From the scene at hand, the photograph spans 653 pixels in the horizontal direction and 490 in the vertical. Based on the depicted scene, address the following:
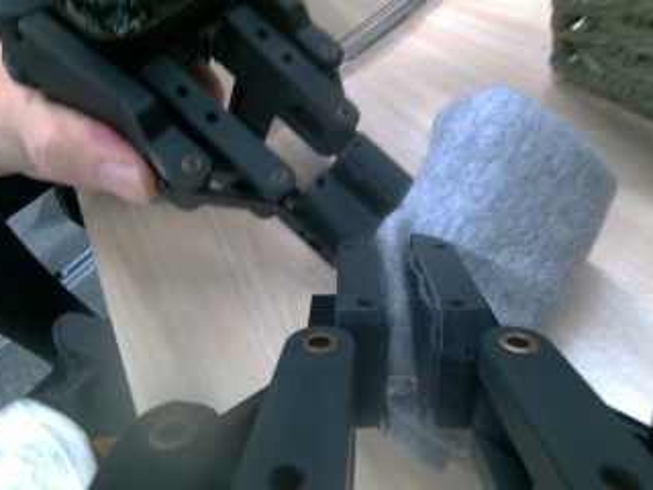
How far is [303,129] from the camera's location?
0.153 meters

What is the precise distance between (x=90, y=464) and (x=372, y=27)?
256mm

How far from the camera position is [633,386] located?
105 mm

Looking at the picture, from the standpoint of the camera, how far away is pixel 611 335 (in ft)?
0.368

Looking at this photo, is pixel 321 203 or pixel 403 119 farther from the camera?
pixel 403 119

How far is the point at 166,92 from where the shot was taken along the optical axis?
118 mm

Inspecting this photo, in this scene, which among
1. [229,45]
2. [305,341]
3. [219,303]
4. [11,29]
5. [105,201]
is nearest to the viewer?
[305,341]

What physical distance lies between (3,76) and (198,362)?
108 millimetres

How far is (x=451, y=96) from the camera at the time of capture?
0.596ft

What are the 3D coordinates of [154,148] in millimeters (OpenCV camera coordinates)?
(-43, -24, 114)

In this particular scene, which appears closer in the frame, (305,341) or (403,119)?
(305,341)

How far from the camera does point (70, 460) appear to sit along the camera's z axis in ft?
0.709

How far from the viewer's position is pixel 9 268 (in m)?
0.379

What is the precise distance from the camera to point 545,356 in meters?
0.061

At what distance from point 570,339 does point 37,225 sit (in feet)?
5.691

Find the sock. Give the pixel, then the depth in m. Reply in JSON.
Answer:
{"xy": [513, 192], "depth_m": 0.085}

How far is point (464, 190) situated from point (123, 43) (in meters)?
0.094

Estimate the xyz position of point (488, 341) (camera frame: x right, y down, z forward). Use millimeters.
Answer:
(24, 15, 65)
